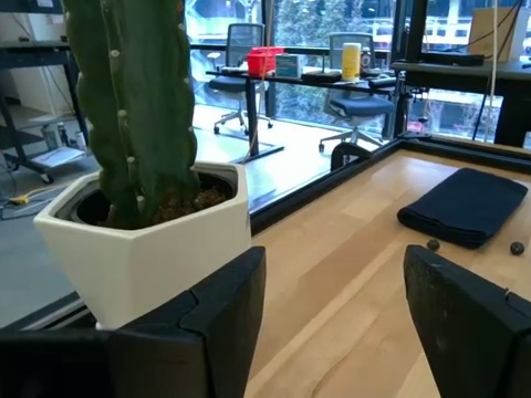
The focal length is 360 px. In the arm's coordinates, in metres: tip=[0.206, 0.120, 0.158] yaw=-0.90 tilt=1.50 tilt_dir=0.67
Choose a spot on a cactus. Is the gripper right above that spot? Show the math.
Cactus: pixel (127, 38)
Spot straight below the gripper: below the picture
Error right in the picture ≈ -0.109 m
Error up in the picture ≈ 0.121 m
Picture right, in the arm's axes = (cos(yaw), sin(yaw)) = (cos(-0.90), sin(-0.90)) = (0.622, -0.783)
Picture up, in the arm's axes = (-sin(yaw), cos(yaw)) = (0.783, 0.622)
Move = error right × picture right + error up × picture up = -0.109 × (0.622, -0.783) + 0.121 × (0.783, 0.622) = (0.027, 0.161) m
Target = tip + move = (0.206, 0.120) + (0.027, 0.161) = (0.233, 0.281) m
Length of the move = √(0.027² + 0.161²) = 0.163 m
Lined up (within 0.02 m)? 0.163 ≥ 0.02, so no
